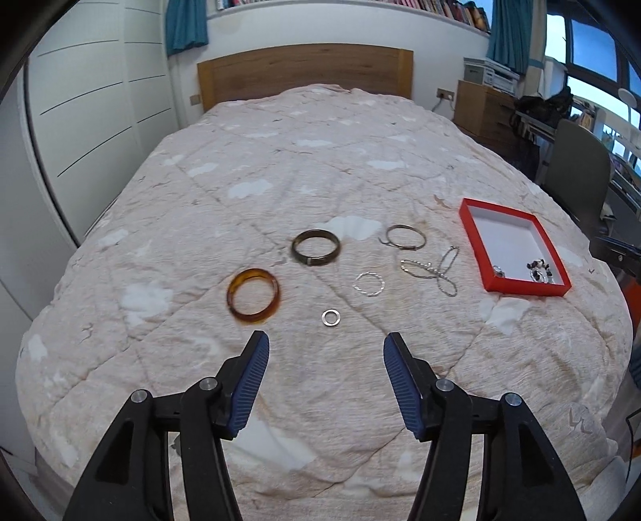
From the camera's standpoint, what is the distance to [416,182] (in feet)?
1.799

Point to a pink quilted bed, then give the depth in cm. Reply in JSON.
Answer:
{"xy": [321, 167], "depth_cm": 58.9}

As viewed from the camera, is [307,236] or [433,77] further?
[433,77]

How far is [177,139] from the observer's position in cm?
89.2

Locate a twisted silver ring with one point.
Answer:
[368,283]

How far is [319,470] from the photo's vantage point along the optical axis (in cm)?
18.1

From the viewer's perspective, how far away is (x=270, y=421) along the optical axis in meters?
0.216

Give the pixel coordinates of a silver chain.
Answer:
[435, 271]

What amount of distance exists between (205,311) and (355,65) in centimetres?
185.2

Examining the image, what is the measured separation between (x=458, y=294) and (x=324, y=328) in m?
0.193

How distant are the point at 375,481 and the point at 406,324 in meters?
0.188

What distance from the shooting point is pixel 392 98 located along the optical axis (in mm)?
1199

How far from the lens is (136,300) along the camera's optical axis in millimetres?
304

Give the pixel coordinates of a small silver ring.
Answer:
(330, 317)

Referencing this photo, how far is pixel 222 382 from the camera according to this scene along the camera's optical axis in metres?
0.070

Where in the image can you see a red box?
(473,212)

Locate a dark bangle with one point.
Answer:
(316, 247)

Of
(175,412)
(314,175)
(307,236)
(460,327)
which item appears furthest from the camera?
(314,175)

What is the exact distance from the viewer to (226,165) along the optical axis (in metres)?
0.629

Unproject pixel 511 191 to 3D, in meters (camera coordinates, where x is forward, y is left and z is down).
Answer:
(0.548, -0.552, -0.242)

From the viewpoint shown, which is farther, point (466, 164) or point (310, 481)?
point (466, 164)

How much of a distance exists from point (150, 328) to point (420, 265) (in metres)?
0.407

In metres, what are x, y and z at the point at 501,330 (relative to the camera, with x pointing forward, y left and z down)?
(0.267, -0.239, 0.079)
